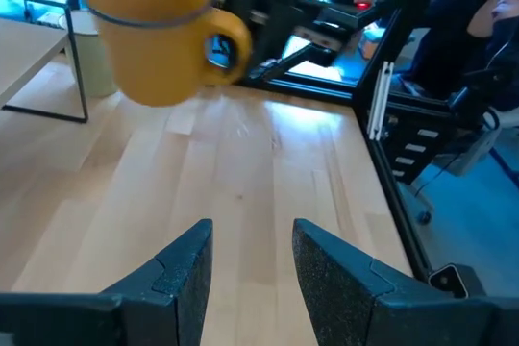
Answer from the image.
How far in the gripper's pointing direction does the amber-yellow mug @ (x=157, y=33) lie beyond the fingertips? 0.16 m
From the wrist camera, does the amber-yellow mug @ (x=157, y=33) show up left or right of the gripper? left
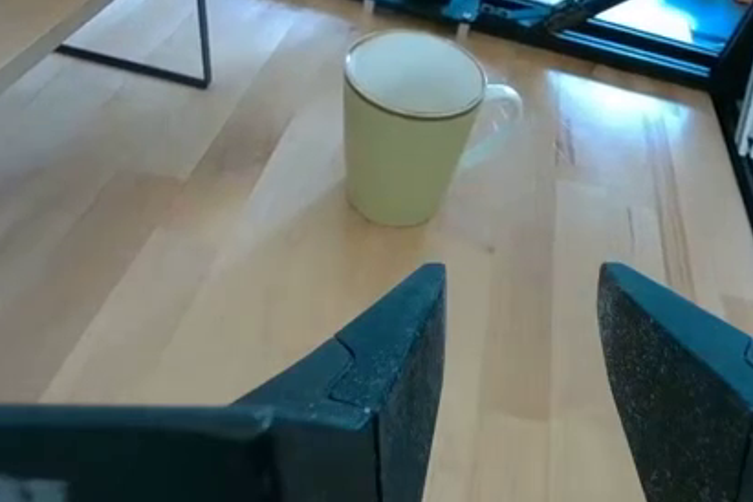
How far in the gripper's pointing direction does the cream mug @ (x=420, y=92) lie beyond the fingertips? 0.27 m
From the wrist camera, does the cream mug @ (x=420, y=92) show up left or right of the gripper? left
